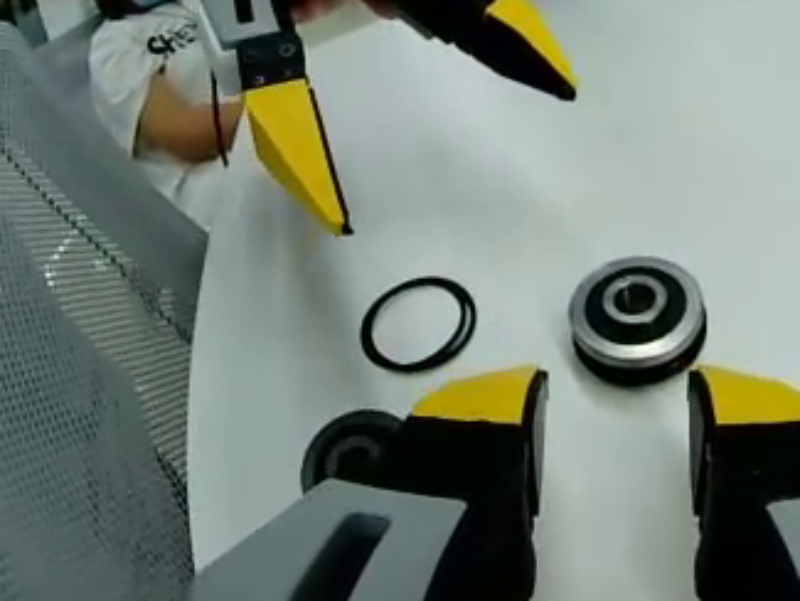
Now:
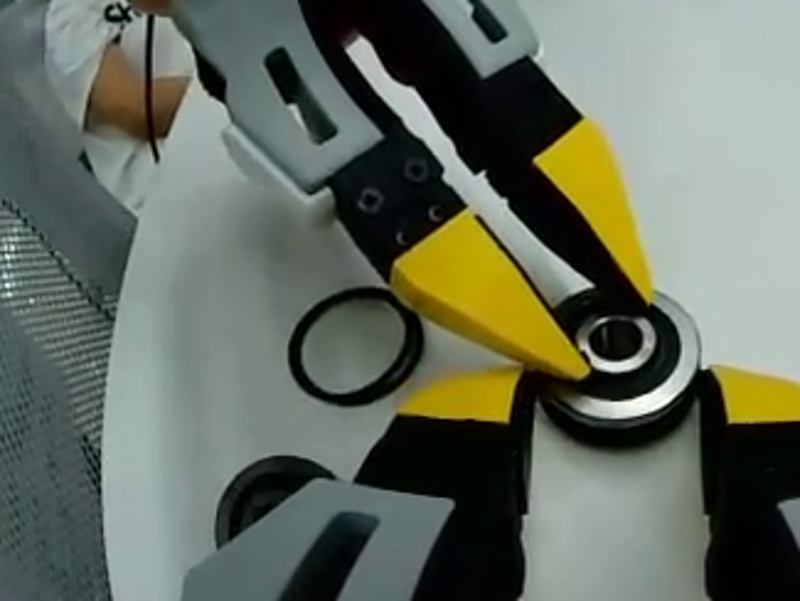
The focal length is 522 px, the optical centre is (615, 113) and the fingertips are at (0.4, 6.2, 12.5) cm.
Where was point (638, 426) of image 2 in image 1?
[653, 365]
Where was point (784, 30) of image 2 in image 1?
[792, 33]
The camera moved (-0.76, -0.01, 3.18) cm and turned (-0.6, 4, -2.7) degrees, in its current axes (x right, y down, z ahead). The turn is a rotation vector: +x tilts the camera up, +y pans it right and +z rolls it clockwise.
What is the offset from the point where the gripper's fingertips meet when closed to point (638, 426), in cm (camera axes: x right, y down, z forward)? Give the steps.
In image 1: (653, 365)
Lens distortion: too large to triangulate
Depth by eye: about 10.6 cm
Right of the camera: about 0.5 cm
Down from the camera: about 7.3 cm
From the fingertips = (right, down, depth) - fingertips = (0.5, 7.3, 10.6) - (0.4, 6.2, 12.5) = (0.1, 1.1, -1.9) cm
Is that point where the fingertips would close? maybe
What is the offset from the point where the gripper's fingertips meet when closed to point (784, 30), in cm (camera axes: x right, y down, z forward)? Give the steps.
In image 1: (792, 33)
Lens distortion: too large to triangulate
Depth by eye: about 33.1 cm
Right of the camera: about 11.2 cm
Down from the camera: about -5.5 cm
From the fingertips = (right, down, depth) - fingertips = (11.2, -5.5, 33.1) - (0.4, 6.2, 12.5) = (10.8, -11.7, 20.6) cm
Is that point where the fingertips would close? no
